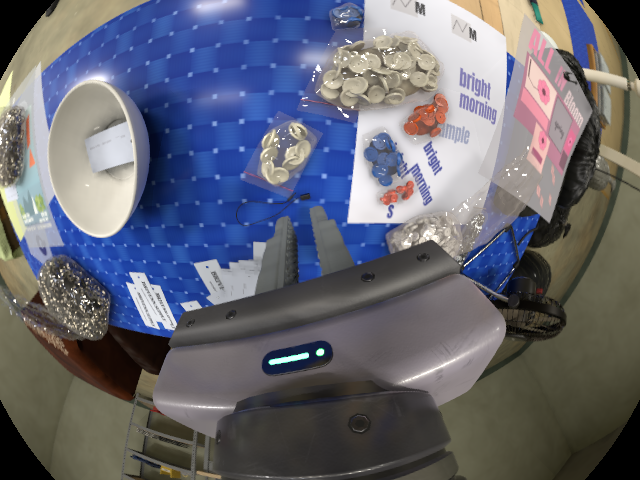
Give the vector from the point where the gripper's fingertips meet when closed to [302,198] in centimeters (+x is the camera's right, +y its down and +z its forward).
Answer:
(-0.3, -2.8, 2.8)

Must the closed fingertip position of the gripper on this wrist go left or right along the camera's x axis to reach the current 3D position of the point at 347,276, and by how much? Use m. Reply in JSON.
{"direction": "right", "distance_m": 0.024}

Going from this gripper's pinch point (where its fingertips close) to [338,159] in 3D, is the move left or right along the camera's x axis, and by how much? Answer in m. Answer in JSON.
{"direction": "right", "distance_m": 0.033}

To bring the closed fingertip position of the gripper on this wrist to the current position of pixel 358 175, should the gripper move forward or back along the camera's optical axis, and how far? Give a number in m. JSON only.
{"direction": "forward", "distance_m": 0.027}

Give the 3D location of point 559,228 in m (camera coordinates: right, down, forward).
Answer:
(1.158, -0.056, 0.571)

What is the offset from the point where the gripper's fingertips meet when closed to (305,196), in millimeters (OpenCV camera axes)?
(0, -30, 27)

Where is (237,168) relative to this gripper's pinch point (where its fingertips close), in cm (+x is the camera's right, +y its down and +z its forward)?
(-6.6, -5.6, 0.7)

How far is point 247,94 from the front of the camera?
156 millimetres

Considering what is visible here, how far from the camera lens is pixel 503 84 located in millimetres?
156

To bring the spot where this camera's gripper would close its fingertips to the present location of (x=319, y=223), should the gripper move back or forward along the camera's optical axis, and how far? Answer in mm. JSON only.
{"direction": "back", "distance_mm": 42}

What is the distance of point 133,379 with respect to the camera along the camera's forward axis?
52.8 centimetres

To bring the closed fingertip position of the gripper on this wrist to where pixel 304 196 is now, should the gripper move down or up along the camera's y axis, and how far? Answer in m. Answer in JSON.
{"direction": "up", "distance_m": 0.030}

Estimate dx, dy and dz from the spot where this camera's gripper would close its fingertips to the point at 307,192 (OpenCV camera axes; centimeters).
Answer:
(0.2, -3.5, 3.0)

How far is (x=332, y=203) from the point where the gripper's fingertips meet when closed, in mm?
55

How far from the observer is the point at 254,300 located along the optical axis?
0.07 metres

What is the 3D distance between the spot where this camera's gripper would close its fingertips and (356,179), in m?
0.08

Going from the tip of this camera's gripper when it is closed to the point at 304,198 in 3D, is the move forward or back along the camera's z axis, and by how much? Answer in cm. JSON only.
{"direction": "forward", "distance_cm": 2.8}
